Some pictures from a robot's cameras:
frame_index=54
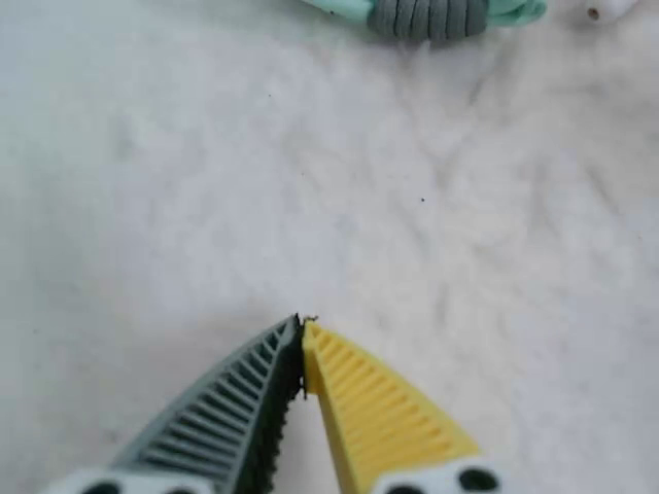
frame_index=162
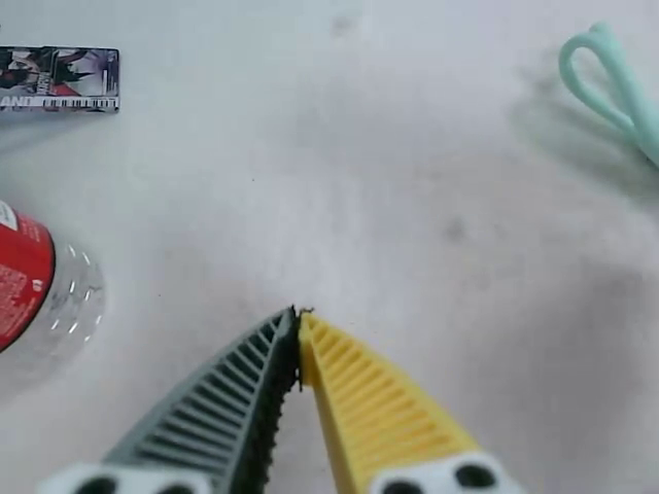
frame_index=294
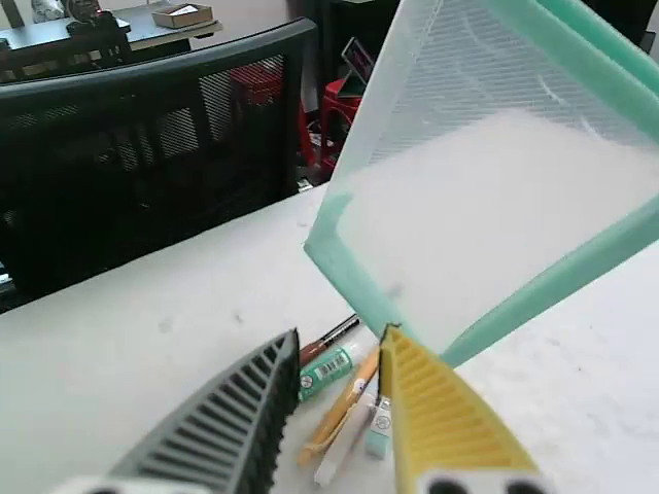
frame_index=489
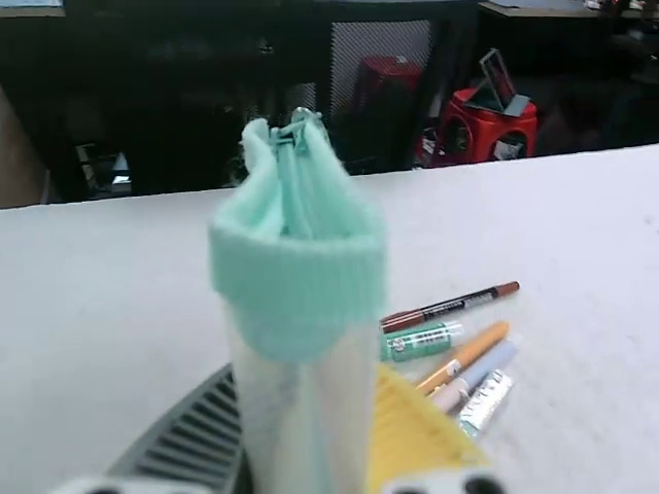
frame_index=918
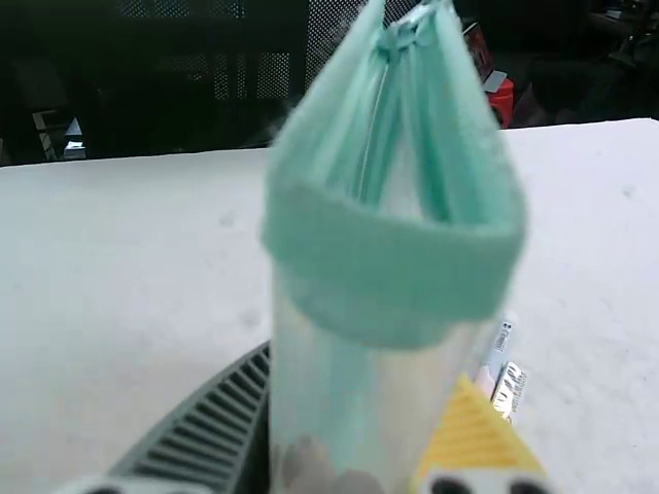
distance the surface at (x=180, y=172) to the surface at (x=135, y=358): 21.1 centimetres.
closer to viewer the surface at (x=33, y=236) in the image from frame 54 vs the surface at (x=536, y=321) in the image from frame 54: The surface at (x=536, y=321) in the image from frame 54.
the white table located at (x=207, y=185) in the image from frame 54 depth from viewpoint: 15.8 centimetres.
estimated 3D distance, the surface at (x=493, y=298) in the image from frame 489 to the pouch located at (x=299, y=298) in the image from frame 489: 32.9 centimetres.
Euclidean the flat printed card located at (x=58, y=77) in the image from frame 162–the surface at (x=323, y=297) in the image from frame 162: 20.7 centimetres.
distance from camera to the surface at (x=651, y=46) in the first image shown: 14.8 centimetres.
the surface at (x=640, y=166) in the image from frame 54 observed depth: 14.4 centimetres.
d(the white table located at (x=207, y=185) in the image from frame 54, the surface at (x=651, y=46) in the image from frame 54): 15.1 centimetres.
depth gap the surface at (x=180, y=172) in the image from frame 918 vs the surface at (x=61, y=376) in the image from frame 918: 17.3 centimetres.
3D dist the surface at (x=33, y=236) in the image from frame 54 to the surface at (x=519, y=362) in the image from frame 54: 16.5 centimetres.
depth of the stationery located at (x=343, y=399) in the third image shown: 34.8 centimetres.
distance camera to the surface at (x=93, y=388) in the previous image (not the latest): 29.7 centimetres.
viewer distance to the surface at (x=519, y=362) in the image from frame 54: 13.8 centimetres.
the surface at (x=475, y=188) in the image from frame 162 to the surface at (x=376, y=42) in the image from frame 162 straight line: 10.6 centimetres.
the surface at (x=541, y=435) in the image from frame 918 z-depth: 26.5 centimetres.
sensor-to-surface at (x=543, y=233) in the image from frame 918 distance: 42.3 centimetres.
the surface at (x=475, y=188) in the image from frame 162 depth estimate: 20.0 centimetres.
